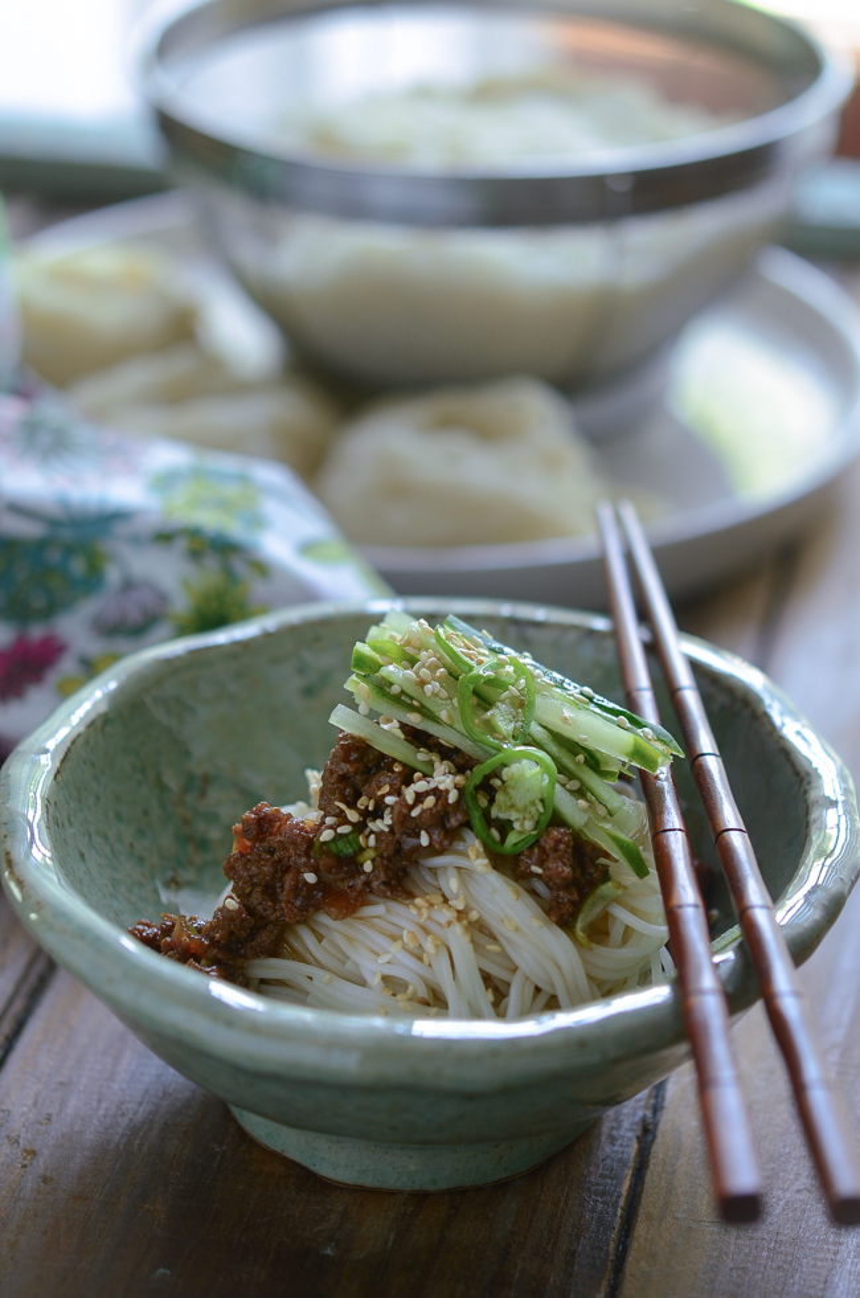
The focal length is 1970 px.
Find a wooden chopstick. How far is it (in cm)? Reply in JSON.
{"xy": [687, 925], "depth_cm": 38.9}
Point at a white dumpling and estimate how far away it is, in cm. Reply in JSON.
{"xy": [462, 469], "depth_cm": 69.7}
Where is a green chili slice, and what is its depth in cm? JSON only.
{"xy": [478, 813], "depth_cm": 43.6}
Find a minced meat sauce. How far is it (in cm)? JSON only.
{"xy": [363, 863], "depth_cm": 44.6}
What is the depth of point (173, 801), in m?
0.502
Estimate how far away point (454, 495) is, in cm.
69.3
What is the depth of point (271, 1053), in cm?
37.5
